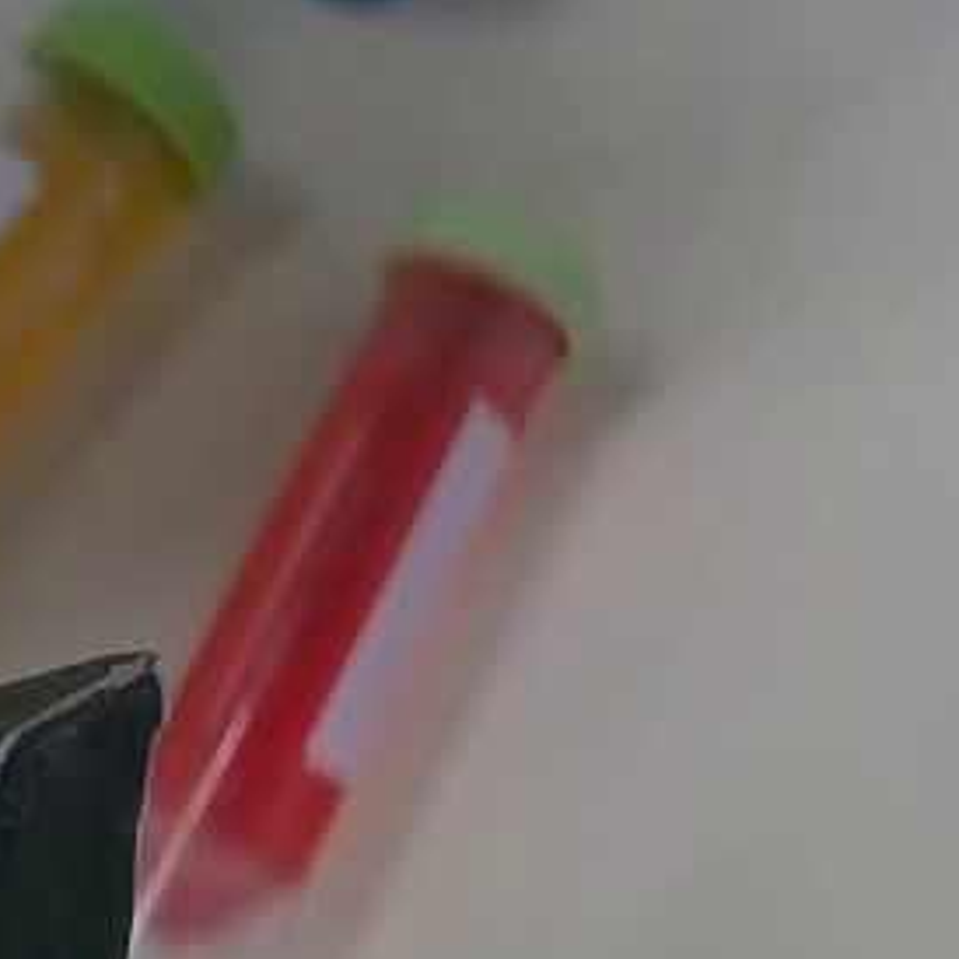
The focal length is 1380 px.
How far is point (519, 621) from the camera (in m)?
0.218
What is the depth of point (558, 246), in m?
0.224
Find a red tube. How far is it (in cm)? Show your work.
Pixel: (302, 666)
Opposite edges: (168, 940), (523, 218)
Size in the image = √((523 - 168)² + (940 - 218)²) = 805 px
Physical size ≈ 12.2 cm
Distance = focal length × physical size / size in the image = 1380 × 12.2 / 805 = 20.9 cm
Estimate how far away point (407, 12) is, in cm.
24.7
